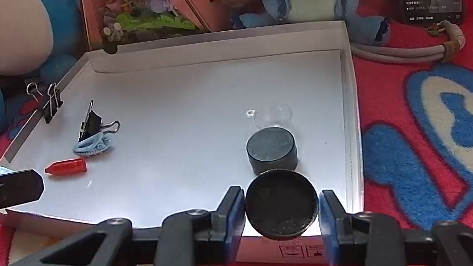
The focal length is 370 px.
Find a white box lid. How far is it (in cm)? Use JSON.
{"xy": [352, 109], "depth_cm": 25.9}
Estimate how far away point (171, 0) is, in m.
0.353
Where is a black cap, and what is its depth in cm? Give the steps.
Position in the image: (281, 204)
Edges: (281, 169), (281, 240)
Size in the image = 240 - 169 = 71 px
Actual size ≈ 2.9 cm
Distance = focal length × actual size / size in the image = 370 × 2.9 / 71 = 15.1 cm
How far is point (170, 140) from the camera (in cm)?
29.7
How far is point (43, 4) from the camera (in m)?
0.351
